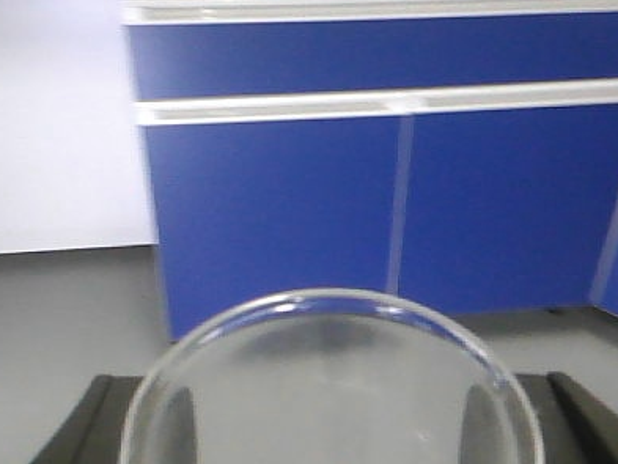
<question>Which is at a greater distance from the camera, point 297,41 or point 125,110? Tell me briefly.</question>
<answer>Point 125,110 is the farther one.</answer>
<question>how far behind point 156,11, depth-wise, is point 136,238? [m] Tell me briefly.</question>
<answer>by 0.66 m</answer>
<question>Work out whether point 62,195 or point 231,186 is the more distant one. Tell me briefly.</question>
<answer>It's point 62,195.</answer>
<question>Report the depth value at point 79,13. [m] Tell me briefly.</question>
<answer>About 1.36 m from the camera.</answer>
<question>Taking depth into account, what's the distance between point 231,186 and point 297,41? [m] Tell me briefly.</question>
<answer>Looks like 0.25 m.</answer>
